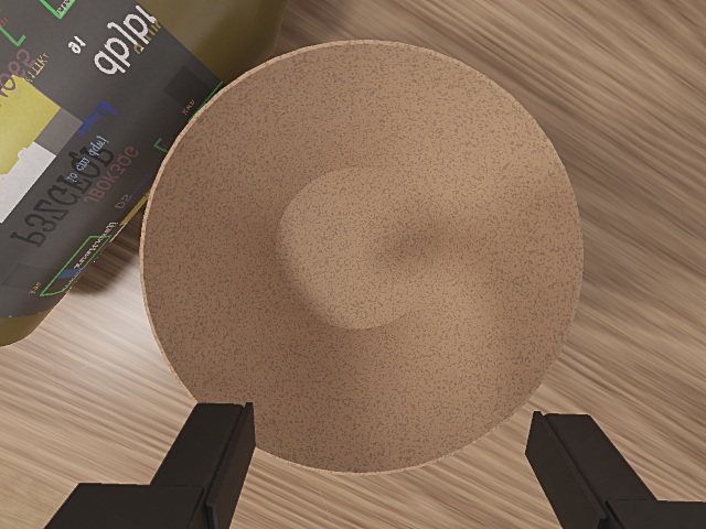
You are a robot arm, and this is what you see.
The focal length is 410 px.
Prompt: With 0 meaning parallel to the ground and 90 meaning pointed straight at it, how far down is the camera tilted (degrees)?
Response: 79°.

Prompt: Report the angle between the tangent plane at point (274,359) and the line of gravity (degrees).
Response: 30°.

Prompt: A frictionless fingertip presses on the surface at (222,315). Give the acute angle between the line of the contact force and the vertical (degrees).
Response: 60°.

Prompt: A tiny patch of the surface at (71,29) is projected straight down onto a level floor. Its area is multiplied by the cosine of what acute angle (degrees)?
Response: 7°.

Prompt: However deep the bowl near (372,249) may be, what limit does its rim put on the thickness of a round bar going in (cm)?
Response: 12.7cm.

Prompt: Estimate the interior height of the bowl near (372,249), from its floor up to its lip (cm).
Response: 5.4cm.

